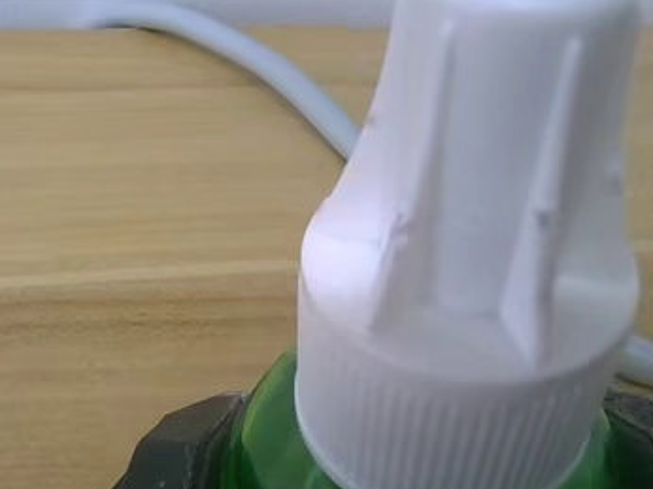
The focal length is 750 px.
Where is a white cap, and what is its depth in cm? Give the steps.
Location: (467, 303)
Edge pixels: (313, 218), (623, 225)
Apparent span = √((623 − 313)² + (225 − 218)²) = 310 px
Physical span ≈ 2.5 cm
Depth = focal length × physical span / apparent span = 750 × 2.5 / 310 = 6.0 cm
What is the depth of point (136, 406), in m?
0.116
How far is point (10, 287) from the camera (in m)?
0.133
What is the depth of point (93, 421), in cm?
11.3
